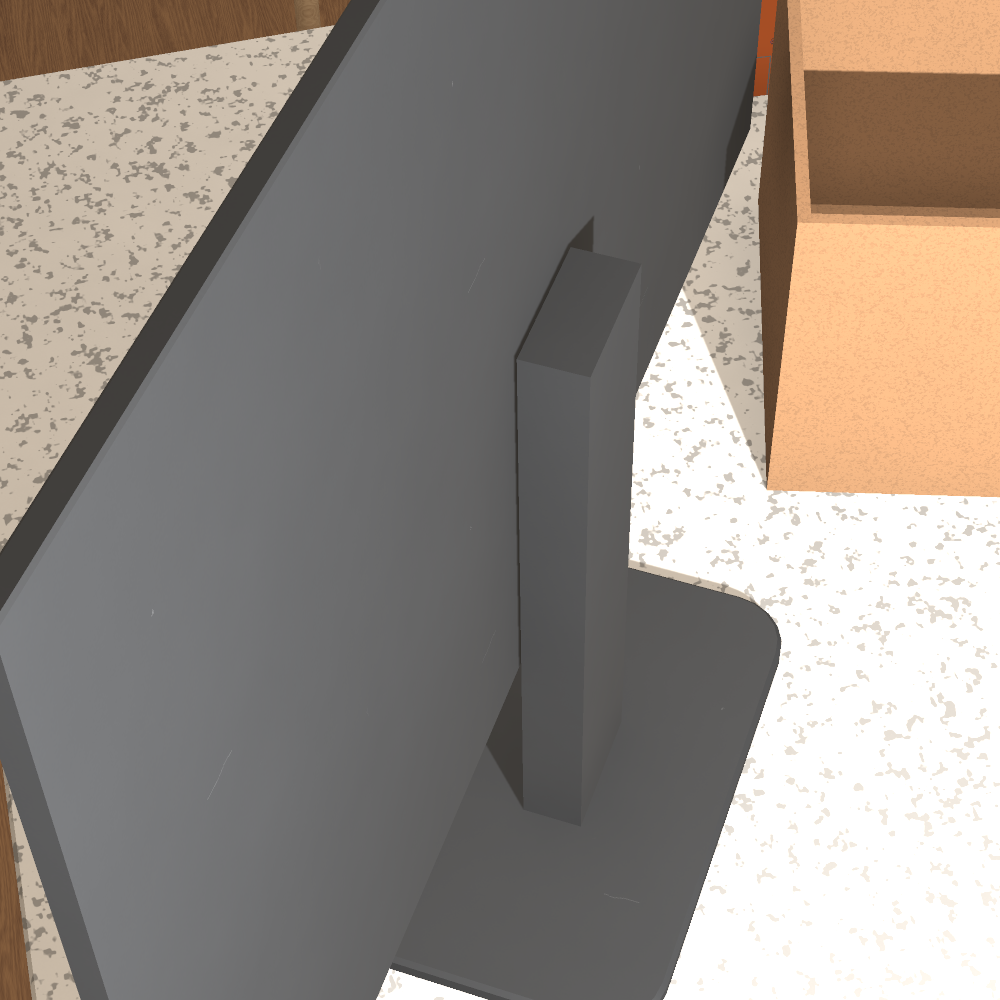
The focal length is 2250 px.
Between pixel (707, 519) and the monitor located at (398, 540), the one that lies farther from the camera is pixel (707, 519).
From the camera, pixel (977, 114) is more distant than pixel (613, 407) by 0.355 m.
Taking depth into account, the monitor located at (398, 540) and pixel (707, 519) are 0.413 m apart.
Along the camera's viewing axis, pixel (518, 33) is 0.638 m out.
